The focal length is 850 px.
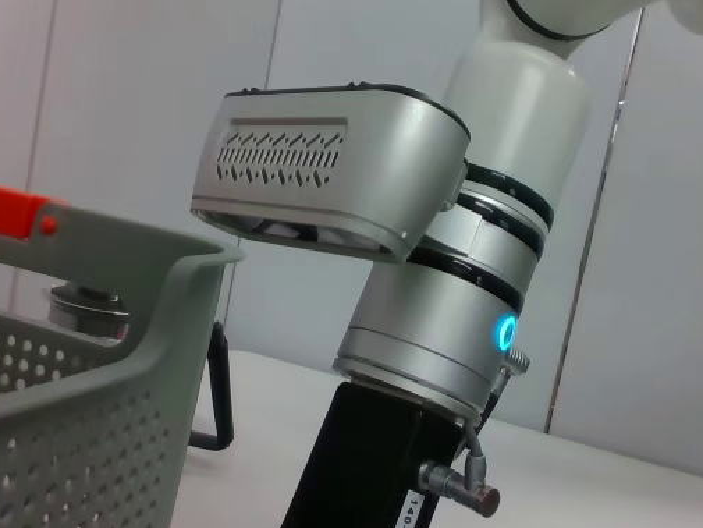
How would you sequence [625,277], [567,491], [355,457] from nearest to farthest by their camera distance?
[355,457] < [567,491] < [625,277]

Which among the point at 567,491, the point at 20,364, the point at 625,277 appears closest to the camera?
the point at 20,364

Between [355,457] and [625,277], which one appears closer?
[355,457]

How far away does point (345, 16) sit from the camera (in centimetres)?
91.5

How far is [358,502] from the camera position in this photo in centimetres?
32.9

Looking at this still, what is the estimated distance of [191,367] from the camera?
35.1 centimetres

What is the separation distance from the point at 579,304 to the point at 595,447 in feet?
0.464

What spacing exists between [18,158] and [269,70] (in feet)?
0.908

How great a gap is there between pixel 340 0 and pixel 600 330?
17.49 inches

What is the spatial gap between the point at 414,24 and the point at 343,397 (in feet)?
2.077

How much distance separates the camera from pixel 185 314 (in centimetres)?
32.9

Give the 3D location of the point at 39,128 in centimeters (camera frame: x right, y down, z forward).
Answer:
(-32.1, -14.0, 89.0)

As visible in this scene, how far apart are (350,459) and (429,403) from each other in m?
0.039

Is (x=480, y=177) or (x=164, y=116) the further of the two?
(x=164, y=116)

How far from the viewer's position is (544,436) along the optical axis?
835 mm

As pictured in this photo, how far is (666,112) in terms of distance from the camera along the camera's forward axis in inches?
32.42

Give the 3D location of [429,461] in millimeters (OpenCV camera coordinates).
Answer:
(30, 77, 330)

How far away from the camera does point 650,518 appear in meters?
0.671

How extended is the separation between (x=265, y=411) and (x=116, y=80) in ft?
1.302

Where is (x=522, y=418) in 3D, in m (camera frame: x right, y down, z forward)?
(0.176, 0.159, 0.872)

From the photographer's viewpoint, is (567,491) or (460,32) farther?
(460,32)

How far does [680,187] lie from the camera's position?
823 millimetres

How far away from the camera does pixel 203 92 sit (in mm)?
934
